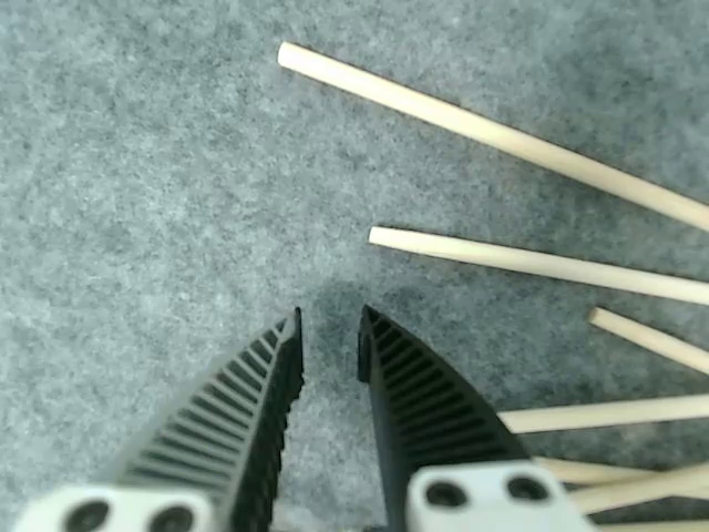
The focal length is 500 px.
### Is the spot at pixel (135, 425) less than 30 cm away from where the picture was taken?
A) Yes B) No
A

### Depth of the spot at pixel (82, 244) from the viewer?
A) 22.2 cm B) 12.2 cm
B

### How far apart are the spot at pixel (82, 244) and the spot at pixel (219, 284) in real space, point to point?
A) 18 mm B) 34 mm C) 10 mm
B

